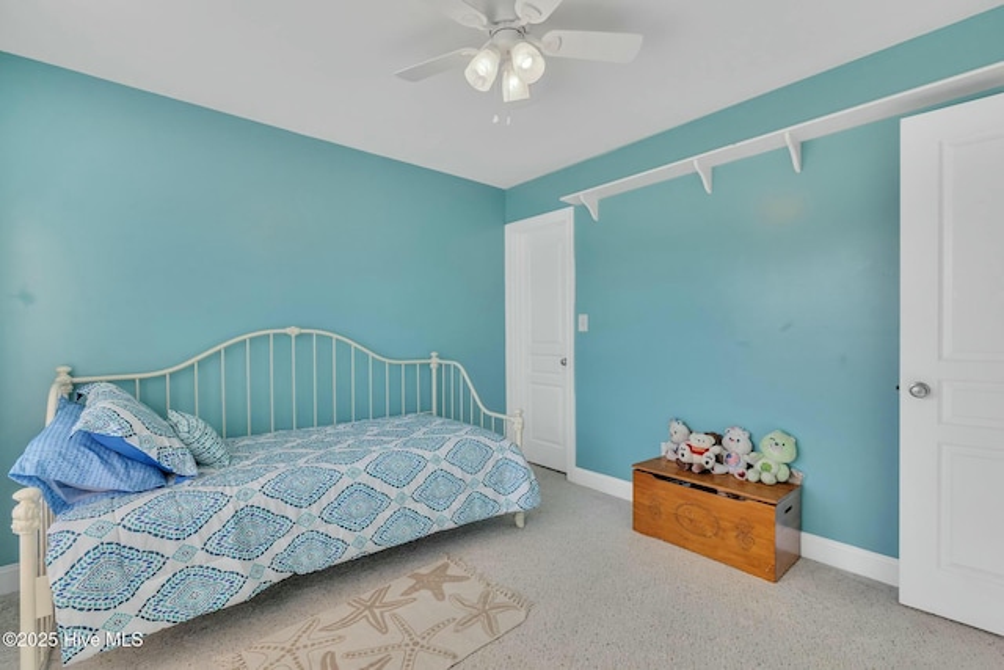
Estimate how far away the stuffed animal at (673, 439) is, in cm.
271.7
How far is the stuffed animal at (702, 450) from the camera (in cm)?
252.7
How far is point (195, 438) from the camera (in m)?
2.01
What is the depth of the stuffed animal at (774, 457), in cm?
230.5
